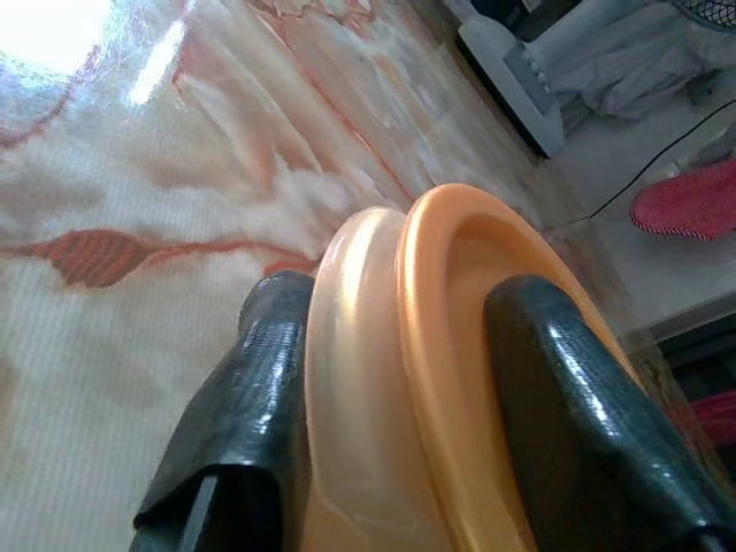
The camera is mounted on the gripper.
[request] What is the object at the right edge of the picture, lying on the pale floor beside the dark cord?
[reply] It is a red or pink slipper-like item with a striped trim along its edge.
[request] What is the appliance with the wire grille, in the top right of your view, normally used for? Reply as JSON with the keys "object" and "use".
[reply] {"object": "electric fan", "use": "blowing air to cool people or a room"}
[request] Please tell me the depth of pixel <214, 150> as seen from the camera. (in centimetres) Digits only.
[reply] 15.9
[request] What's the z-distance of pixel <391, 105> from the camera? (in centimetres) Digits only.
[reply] 30.5
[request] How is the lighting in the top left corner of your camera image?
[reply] Very bright, with overexposed glare.
